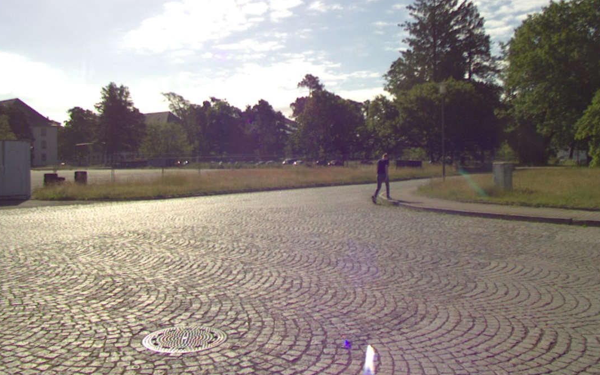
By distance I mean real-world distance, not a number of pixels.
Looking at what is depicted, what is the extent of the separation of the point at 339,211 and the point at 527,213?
212 inches

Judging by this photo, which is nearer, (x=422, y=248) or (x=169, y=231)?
(x=422, y=248)

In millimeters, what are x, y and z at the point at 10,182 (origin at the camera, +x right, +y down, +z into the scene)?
(-12637, -205, 23441)

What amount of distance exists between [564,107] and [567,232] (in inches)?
1942

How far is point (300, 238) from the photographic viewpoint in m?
10.6

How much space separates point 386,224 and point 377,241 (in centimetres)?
280

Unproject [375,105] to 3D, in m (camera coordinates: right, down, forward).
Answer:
(10.15, -10.92, 76.11)

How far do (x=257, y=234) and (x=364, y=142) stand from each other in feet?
218

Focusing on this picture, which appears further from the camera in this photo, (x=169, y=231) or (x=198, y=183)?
(x=198, y=183)

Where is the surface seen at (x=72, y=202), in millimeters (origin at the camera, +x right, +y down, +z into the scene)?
(-9866, 639, 23521)

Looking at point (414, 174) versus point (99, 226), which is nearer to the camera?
point (99, 226)

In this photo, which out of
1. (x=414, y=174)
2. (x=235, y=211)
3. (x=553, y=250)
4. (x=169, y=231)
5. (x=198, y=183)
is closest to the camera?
(x=553, y=250)

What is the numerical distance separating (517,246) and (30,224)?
1130 centimetres

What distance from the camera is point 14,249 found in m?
9.52

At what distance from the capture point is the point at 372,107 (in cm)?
7736

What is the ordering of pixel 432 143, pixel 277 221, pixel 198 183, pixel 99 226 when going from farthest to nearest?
1. pixel 432 143
2. pixel 198 183
3. pixel 277 221
4. pixel 99 226

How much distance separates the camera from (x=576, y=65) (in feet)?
182

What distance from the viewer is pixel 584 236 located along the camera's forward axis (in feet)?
36.3

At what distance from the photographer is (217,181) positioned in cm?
3574

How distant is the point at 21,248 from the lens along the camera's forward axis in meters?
9.55

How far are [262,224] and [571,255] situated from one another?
22.7ft

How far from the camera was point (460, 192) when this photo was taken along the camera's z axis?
67.1ft

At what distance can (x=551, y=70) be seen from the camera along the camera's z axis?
59201mm
